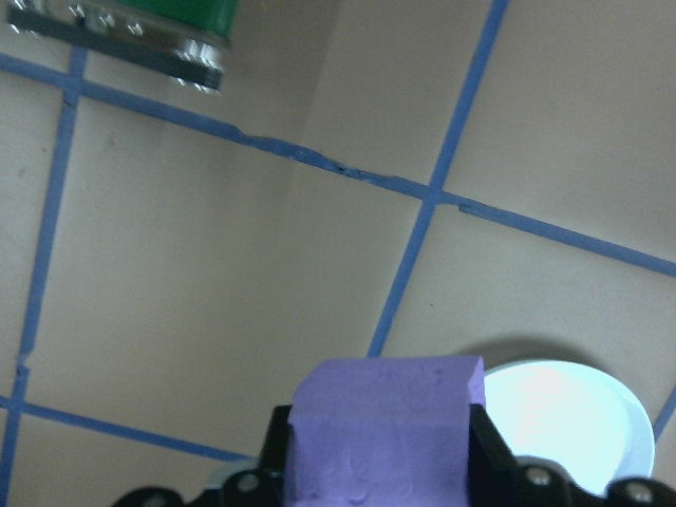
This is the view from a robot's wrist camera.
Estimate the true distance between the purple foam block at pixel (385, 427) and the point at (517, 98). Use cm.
approx. 25.9 cm

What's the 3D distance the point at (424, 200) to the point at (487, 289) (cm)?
approx. 8.3 cm

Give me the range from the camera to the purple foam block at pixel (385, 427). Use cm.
approx. 13.7 cm

